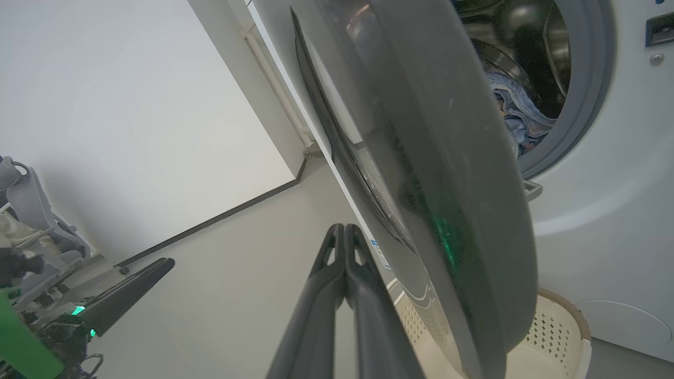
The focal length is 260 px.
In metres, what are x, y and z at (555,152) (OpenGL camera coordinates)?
(0.241, 0.039, -0.278)

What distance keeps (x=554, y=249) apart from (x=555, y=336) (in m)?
0.142

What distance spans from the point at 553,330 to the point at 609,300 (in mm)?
85

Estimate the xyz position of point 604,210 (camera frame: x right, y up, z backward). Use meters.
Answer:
(0.287, -0.025, -0.265)

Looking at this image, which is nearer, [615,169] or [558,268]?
[615,169]

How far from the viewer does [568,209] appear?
11.80 inches

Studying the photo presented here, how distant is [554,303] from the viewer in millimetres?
345

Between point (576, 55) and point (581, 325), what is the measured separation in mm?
318

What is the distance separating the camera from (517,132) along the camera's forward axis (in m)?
0.342

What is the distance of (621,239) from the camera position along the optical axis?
0.866 ft

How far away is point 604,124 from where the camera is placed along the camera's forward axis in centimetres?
23.6

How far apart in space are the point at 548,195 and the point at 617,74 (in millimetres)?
149

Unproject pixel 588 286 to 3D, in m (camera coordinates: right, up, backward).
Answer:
(0.328, -0.130, -0.322)

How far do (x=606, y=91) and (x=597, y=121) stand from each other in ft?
0.101

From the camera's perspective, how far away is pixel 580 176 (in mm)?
274

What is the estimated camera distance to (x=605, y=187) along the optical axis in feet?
0.852

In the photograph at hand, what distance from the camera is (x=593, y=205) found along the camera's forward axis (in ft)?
0.900

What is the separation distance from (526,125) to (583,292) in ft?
0.779

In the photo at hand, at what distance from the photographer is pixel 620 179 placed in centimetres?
24.6
